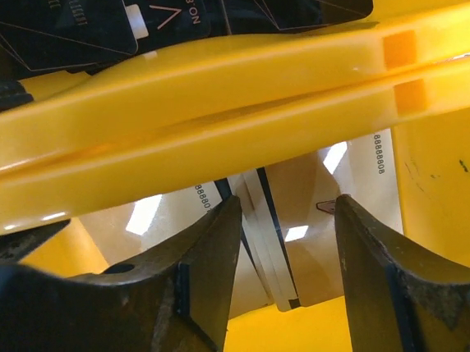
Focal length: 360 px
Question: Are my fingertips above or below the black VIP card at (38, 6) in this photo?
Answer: below

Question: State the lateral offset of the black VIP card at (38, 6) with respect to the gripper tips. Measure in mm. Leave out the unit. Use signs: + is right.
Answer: -81

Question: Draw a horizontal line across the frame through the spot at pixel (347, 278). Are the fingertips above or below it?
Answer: above

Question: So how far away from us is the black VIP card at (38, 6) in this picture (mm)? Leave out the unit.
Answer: 115

